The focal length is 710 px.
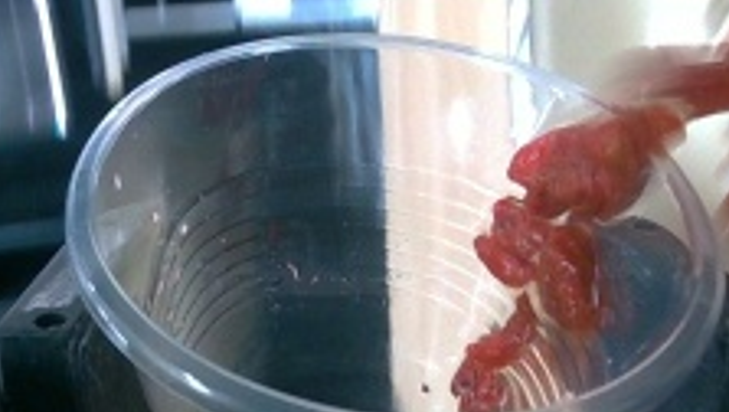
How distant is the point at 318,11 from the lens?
1818mm

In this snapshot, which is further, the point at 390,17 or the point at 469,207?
the point at 390,17

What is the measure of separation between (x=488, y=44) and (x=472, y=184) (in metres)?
0.283

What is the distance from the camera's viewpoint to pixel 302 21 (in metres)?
1.805

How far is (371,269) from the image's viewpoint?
0.149m

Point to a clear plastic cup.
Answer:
[328,331]

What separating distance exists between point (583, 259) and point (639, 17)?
0.212 ft

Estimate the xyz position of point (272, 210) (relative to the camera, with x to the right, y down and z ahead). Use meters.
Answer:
(-0.018, 0.001, 0.133)

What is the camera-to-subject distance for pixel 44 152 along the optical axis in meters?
1.951

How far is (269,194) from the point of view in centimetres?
13.1

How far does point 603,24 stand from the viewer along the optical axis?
14.4 centimetres

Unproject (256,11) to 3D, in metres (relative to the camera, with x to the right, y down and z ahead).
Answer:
(-0.284, -0.503, 1.844)

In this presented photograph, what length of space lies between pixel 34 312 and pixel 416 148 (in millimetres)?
77

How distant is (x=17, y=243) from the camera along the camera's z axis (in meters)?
1.511

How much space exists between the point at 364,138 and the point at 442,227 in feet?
0.075

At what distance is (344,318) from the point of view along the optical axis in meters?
0.154
